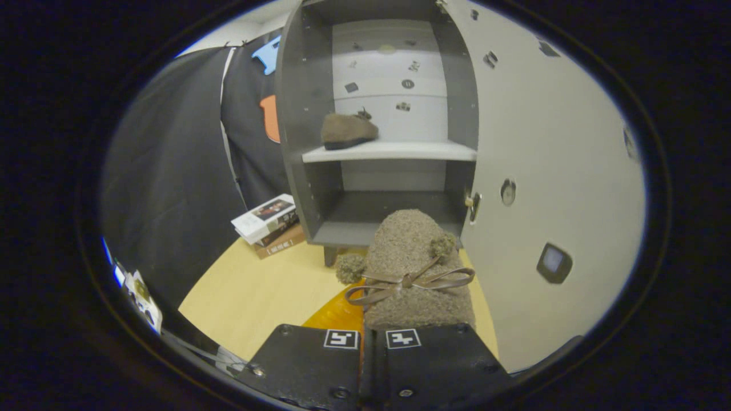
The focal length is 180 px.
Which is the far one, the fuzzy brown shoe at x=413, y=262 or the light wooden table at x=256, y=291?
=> the light wooden table
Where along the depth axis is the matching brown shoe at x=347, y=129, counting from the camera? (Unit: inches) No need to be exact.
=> around 13 inches
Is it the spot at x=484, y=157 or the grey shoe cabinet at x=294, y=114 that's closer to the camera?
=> the spot at x=484, y=157
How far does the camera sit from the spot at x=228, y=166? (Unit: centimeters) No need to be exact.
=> around 74 centimeters
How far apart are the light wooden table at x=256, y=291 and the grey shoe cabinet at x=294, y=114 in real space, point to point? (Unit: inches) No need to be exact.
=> around 20 inches
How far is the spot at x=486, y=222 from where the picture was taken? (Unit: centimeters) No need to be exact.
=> around 26 centimeters
